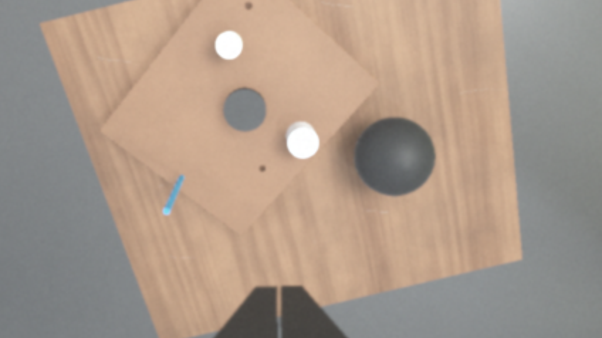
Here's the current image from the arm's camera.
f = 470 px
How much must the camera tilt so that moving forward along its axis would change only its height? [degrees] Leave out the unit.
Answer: 19
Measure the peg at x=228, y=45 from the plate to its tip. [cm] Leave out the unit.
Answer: 2.1
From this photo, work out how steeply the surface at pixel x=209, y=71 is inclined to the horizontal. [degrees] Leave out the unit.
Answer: 0
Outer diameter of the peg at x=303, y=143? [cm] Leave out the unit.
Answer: 2.1
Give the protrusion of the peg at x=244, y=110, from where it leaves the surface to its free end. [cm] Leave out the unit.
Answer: 0.8
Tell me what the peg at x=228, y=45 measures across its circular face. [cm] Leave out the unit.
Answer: 1.6
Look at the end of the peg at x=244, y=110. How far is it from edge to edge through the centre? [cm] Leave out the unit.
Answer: 3.0
